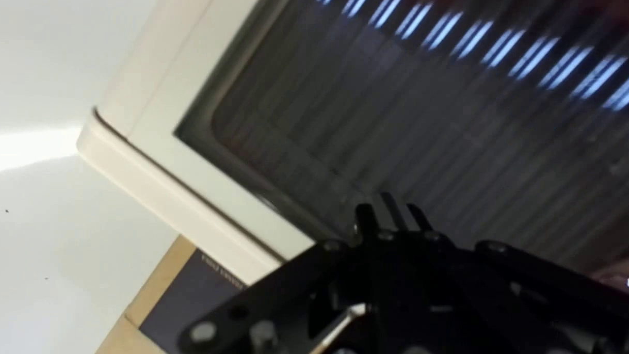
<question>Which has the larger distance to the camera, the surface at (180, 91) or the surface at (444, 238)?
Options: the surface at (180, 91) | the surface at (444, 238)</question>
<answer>the surface at (180, 91)</answer>
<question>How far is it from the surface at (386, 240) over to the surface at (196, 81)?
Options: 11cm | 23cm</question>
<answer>11cm</answer>
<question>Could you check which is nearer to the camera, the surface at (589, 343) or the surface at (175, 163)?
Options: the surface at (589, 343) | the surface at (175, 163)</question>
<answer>the surface at (589, 343)</answer>
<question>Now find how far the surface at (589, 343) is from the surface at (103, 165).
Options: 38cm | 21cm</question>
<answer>21cm</answer>
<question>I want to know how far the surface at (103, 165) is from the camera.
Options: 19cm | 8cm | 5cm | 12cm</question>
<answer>19cm</answer>
